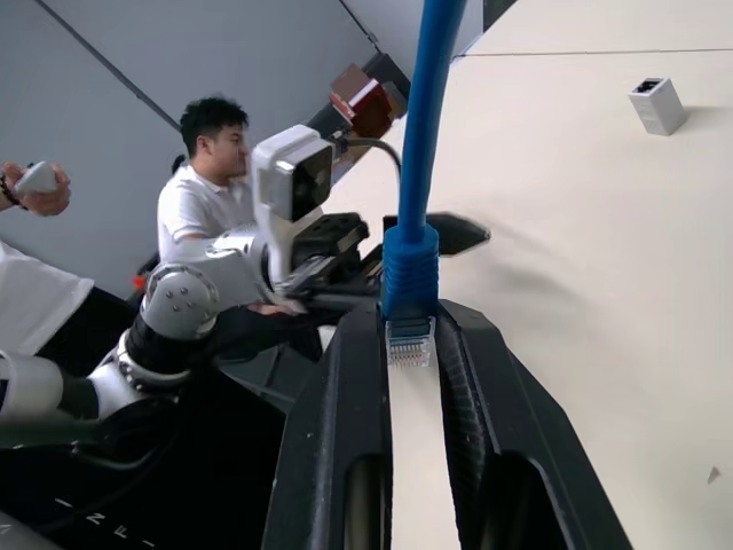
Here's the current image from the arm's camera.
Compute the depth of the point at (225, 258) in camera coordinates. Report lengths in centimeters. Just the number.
31.6
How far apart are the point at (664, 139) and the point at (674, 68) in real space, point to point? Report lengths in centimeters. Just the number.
8.0
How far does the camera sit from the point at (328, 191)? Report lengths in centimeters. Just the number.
28.5
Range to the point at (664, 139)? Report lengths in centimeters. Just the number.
30.3
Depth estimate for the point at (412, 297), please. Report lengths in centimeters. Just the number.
9.2
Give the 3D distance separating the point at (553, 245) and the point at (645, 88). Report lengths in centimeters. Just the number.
11.8
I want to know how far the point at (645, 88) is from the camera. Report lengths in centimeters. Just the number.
29.6
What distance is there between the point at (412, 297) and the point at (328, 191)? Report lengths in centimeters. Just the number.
20.3
